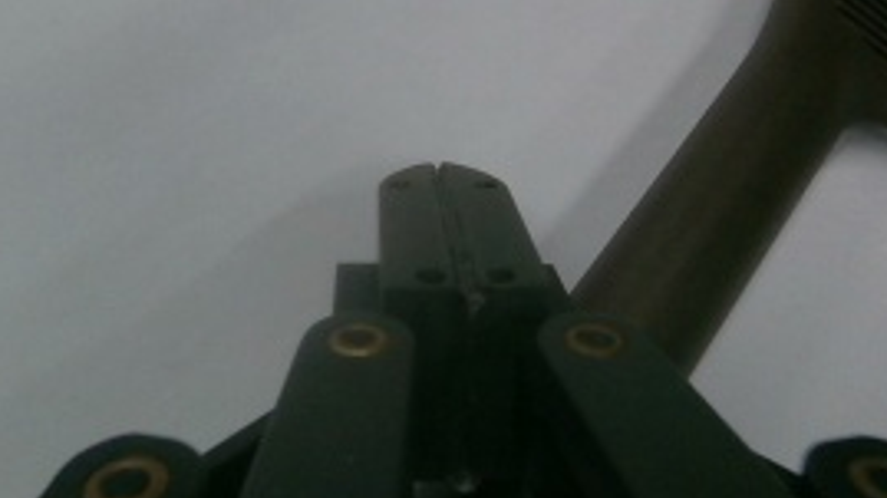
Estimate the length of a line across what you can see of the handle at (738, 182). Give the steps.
Physical size ≈ 2.0 cm
Edge pixels: (681, 147), (787, 213)
Size in the image = √((787 - 681)² + (213 - 147)²) = 125 px
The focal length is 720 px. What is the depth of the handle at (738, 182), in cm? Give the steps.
Distance = focal length · physical size / size in the image = 720 · 2.0 / 125 = 11.5 cm
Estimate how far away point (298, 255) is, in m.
0.12
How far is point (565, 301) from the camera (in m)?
0.08
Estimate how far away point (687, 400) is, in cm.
6.2
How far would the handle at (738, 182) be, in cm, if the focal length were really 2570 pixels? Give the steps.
Distance = focal length · physical size / size in the image = 2570 · 2.0 / 125 = 41.1 cm
